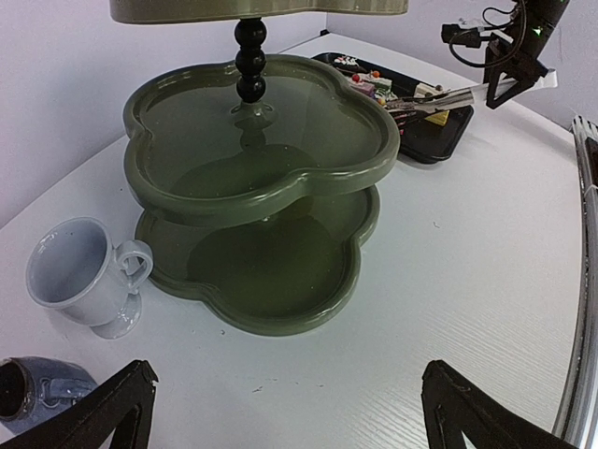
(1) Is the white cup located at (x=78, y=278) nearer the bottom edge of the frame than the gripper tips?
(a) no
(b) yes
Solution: (a)
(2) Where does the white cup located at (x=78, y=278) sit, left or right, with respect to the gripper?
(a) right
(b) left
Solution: (b)
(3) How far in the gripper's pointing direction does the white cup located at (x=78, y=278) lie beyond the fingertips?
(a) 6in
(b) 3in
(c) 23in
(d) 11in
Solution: (a)
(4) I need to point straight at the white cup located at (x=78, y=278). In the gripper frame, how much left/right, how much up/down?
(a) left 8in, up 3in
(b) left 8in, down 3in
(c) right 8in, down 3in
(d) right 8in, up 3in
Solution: (b)
